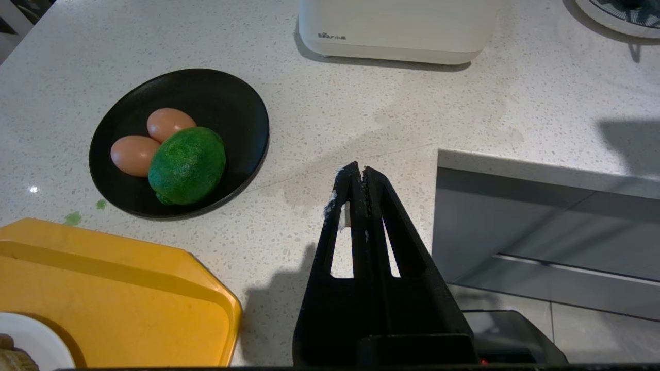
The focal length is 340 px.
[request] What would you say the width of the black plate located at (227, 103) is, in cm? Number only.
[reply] 20.8
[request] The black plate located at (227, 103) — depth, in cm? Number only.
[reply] 42.1
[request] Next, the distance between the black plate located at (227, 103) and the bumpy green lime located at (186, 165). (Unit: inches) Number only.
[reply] 5.3
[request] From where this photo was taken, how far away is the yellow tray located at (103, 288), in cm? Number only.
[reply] 33.0
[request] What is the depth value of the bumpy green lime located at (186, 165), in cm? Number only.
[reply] 31.8
